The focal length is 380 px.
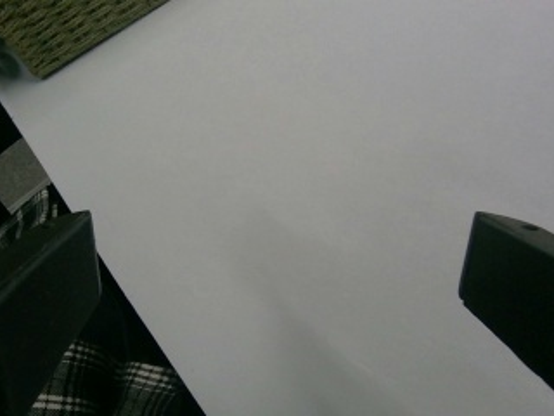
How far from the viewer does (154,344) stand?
0.201 meters

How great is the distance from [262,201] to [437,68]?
0.154 meters

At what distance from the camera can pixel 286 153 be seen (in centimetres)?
25.1

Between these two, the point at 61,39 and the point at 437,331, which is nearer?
the point at 437,331

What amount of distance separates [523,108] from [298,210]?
0.146m

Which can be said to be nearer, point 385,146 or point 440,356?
point 440,356

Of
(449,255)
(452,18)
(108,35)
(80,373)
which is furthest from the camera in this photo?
(108,35)

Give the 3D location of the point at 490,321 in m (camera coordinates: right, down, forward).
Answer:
(0.050, 0.027, 0.094)

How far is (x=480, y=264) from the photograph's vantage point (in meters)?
0.096

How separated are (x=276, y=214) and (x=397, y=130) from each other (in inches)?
3.69

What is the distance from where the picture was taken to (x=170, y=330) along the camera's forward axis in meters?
0.198

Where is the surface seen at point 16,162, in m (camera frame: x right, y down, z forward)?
(-0.964, -0.170, 1.298)

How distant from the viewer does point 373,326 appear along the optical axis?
0.596 feet

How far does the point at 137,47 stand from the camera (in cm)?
35.8

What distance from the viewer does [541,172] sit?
21.1 cm

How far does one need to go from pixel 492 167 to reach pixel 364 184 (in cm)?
6.8

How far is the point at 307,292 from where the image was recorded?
0.197 m
